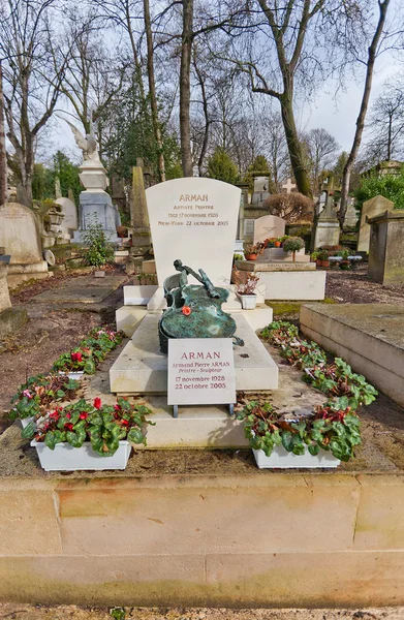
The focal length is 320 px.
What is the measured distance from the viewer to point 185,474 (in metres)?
1.60

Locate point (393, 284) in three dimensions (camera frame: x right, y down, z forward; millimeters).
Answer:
(4331, -574, 7309)

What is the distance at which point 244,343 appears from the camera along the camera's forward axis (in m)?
2.73

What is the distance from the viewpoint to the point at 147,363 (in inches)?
94.6

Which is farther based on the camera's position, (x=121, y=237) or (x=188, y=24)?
(x=121, y=237)

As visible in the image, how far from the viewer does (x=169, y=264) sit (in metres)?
3.99

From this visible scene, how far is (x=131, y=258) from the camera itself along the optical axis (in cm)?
903

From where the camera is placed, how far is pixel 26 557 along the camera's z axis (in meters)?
1.58

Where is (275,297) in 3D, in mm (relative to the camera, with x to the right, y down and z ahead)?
(1267, -223, 5570)

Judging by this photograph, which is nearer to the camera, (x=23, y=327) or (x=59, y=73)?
(x=23, y=327)

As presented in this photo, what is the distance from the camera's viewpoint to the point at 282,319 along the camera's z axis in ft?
15.0

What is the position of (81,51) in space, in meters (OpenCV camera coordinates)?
(-7.52, -16.10, 20.06)

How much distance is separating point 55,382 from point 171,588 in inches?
54.7

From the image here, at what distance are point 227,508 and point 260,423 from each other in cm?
43

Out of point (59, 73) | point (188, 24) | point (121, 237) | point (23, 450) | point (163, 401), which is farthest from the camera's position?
point (59, 73)

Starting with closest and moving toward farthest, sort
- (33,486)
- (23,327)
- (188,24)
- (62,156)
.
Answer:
1. (33,486)
2. (23,327)
3. (188,24)
4. (62,156)

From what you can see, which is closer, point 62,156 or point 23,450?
point 23,450

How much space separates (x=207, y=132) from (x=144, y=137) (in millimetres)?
6136

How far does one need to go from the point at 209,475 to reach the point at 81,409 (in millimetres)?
764

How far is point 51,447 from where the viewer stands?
1.59 metres

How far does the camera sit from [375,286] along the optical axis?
7145mm

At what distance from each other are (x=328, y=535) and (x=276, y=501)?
31cm

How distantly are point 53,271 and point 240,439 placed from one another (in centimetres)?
793
